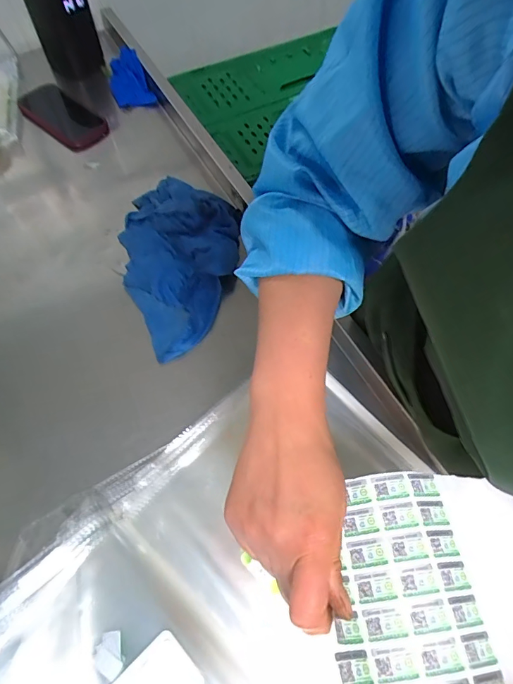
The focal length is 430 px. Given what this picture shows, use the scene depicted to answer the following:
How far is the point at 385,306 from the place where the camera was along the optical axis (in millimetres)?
474

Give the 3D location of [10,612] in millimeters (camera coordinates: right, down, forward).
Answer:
(-230, 253, 400)

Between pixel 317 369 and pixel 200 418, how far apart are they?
0.808ft

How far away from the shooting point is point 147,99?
78.6cm

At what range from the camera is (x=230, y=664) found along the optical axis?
0.39m

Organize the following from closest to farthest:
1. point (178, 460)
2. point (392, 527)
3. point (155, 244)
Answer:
point (392, 527) < point (178, 460) < point (155, 244)

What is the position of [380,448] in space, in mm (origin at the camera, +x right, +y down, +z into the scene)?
(145, 125, 503)

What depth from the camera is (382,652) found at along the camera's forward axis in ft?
0.85

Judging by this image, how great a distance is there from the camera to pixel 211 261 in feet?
1.88

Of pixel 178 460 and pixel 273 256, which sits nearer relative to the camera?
pixel 273 256

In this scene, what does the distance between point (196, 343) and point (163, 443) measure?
135 mm

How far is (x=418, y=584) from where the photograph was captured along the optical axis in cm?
27.8

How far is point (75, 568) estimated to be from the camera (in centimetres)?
41.9

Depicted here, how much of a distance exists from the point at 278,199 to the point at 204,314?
26.4 centimetres

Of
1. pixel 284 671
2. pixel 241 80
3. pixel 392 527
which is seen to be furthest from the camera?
pixel 241 80

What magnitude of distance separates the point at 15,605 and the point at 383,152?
1.634 feet

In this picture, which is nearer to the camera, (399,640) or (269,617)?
(399,640)

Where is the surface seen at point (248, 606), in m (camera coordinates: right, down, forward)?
(-0.008, 0.261, 0.424)

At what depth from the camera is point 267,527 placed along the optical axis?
9.97 inches

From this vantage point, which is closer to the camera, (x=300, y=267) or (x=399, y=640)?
(x=399, y=640)

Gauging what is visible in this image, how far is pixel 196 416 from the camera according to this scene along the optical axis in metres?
0.52

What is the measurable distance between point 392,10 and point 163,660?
0.51 metres

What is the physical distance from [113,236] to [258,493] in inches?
19.71
